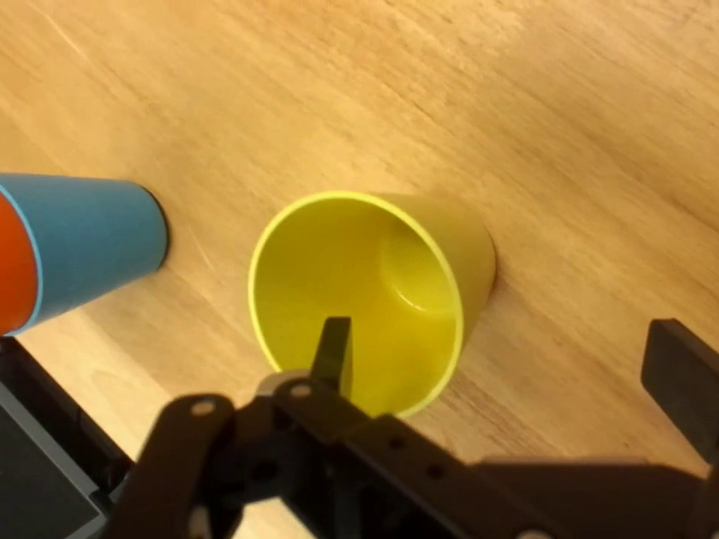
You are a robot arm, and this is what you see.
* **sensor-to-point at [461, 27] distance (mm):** 220
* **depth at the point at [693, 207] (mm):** 194
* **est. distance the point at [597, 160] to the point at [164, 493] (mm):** 186
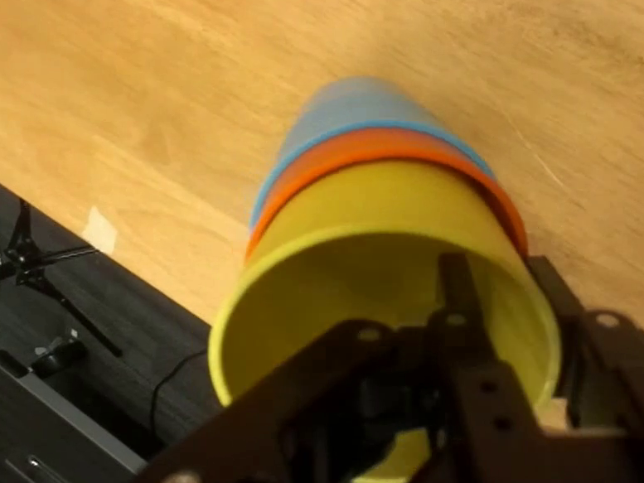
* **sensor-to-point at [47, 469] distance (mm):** 1382
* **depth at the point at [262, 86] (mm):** 283
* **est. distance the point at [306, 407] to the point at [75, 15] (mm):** 296
